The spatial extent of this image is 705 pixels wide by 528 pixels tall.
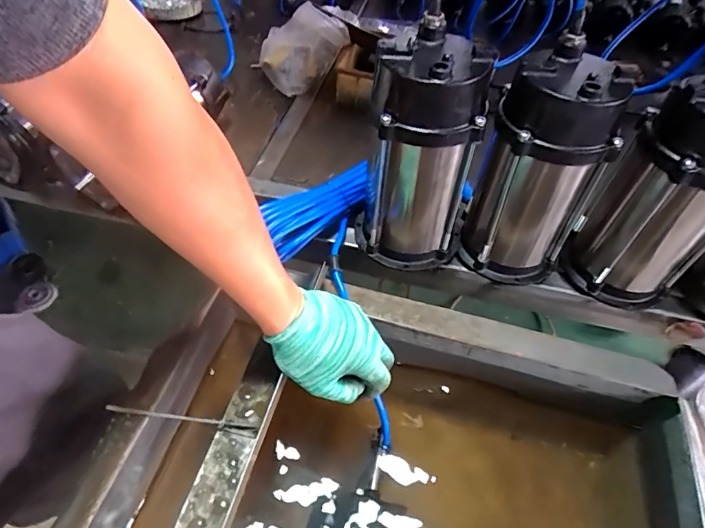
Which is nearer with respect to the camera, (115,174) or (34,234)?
(115,174)

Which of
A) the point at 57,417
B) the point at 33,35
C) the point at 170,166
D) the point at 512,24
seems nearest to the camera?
the point at 33,35

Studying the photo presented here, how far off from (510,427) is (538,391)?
0.251 feet

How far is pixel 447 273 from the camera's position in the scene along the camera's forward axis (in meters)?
0.612

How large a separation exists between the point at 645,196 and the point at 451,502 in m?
0.429

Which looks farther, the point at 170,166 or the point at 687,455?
the point at 687,455

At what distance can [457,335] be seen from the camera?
537mm

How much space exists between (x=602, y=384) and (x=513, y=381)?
0.327ft

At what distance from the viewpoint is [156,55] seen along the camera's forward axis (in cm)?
27.5

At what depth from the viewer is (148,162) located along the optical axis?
0.297 metres

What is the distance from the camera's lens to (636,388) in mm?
511

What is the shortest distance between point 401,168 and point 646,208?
27.0 centimetres

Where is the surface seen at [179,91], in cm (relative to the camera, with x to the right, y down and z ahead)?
(-10.7, -10.7, 28.6)

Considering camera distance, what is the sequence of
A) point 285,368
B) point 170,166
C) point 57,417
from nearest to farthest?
point 170,166
point 285,368
point 57,417

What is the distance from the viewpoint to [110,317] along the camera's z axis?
1.484m

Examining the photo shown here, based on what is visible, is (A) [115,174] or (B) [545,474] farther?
(B) [545,474]

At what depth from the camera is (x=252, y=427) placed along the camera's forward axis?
1.484 feet

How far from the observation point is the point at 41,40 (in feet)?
0.754

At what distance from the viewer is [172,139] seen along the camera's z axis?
28.8cm

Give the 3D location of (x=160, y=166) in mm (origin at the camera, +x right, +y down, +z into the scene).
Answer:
(-124, -63, 299)

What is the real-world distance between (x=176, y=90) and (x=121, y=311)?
1.391 metres

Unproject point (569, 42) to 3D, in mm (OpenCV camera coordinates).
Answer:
(212, -216, 443)

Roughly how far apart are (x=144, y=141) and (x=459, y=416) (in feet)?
1.706
